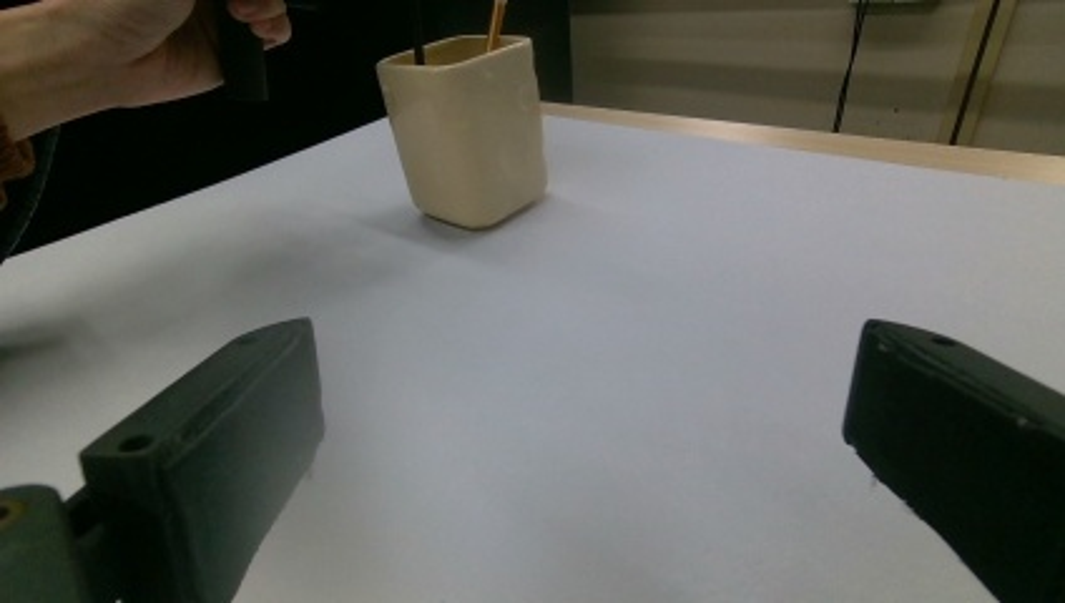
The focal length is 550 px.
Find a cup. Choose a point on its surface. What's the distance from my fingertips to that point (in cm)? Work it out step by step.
Where the fingertips would meet: at (574, 343), depth ≈ 11.2 cm
Cup: at (460, 99), depth ≈ 32.2 cm
Ahead = object depth - fingertip depth = 32.2 - 11.2 = 21.0 cm
Right of the fingertips ≈ -5.0 cm
Down from the fingertips ≈ -12.9 cm
Distance = √(ahead² + right² + down²) = √(21.0² + (-5.0)² + (-12.9)²) = 25.1 cm
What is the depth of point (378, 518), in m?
0.20
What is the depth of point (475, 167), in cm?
34.8
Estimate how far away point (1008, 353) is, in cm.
22.3
